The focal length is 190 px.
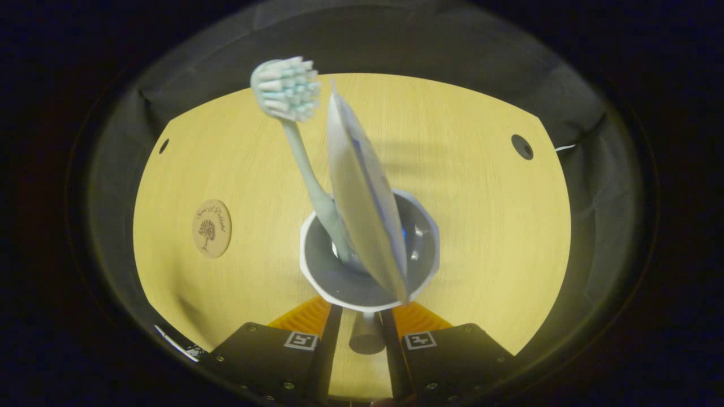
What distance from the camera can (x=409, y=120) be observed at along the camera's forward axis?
228 mm

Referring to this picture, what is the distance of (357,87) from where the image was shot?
24.9 centimetres

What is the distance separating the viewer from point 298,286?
188mm

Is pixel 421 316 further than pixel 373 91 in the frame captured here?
No

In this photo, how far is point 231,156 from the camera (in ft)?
0.75

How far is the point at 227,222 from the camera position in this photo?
20.3 centimetres

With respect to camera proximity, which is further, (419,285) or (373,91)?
(373,91)

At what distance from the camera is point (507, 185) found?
7.93 inches

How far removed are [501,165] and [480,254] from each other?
0.15m

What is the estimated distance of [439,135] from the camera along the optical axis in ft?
0.72

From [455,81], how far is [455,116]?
0.514 feet

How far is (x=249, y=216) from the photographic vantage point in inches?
8.17

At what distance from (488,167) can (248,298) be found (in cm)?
39.5

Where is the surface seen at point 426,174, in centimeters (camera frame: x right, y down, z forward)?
(7.7, -4.6, 20.9)

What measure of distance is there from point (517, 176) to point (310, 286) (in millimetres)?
341

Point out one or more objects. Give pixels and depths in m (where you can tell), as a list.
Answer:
- toothpaste tube (362, 198)
- white cup (423, 249)
- wooden desk (487, 226): 0.193 m
- round coaster (210, 227): 0.201 m
- pale green toothbrush (305, 164)

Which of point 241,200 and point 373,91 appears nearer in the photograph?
point 241,200

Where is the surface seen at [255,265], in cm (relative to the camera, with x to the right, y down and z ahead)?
(-13.8, 8.3, 19.4)
